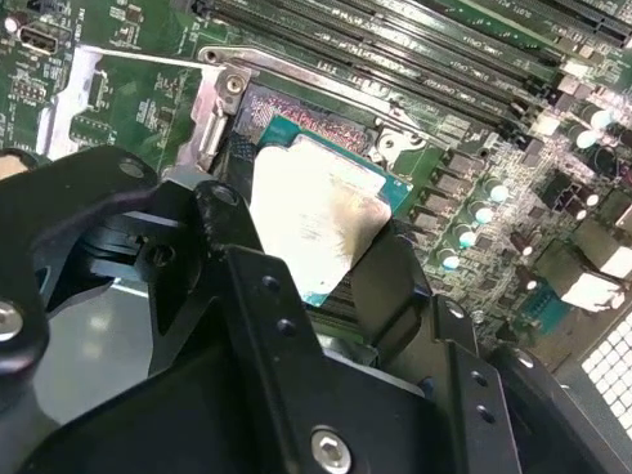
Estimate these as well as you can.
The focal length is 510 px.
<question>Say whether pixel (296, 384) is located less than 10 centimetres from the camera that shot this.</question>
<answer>Yes</answer>
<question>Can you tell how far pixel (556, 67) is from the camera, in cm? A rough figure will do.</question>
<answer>It's 20 centimetres away.</answer>
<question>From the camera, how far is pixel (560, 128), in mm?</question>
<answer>Somewhere near 229 millimetres.</answer>
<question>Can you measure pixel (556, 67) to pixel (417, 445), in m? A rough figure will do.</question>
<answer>My estimate is 0.18 metres.</answer>
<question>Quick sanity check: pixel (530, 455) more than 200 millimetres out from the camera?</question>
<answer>No</answer>
